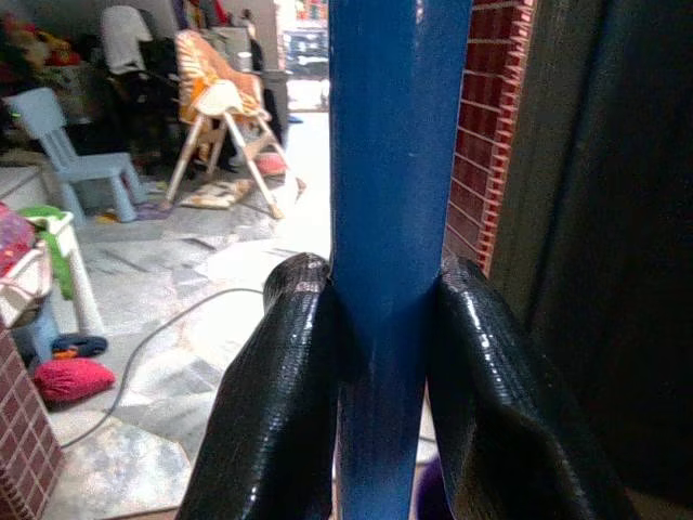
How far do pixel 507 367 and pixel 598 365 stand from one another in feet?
3.15

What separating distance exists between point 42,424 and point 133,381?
0.916 feet

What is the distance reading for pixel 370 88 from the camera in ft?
0.21

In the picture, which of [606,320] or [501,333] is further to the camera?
[606,320]

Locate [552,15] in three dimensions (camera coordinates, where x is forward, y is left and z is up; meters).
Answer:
(0.652, -0.307, 0.359)

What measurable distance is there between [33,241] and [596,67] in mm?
1213

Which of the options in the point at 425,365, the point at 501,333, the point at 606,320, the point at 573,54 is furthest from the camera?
the point at 606,320

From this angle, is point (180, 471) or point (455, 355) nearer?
point (455, 355)

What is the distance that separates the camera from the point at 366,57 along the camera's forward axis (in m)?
0.06

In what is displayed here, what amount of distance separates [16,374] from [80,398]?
1.061 feet

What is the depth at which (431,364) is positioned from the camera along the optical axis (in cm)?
8.7

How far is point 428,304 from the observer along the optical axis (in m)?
0.08

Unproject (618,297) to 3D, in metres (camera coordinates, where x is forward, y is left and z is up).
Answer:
(0.810, -0.502, -0.073)

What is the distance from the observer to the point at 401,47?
0.204 feet

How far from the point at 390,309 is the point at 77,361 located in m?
1.34

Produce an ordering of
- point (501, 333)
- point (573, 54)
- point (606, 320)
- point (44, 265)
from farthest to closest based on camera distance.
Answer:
point (44, 265) > point (606, 320) > point (573, 54) > point (501, 333)

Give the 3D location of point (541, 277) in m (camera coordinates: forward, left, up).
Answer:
(0.837, -0.372, -0.039)

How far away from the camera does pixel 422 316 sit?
0.268ft

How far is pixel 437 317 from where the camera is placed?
0.272 feet

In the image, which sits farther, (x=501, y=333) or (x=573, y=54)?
(x=573, y=54)

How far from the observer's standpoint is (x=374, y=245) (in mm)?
74

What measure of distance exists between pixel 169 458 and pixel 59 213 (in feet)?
2.35

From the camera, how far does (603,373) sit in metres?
0.87
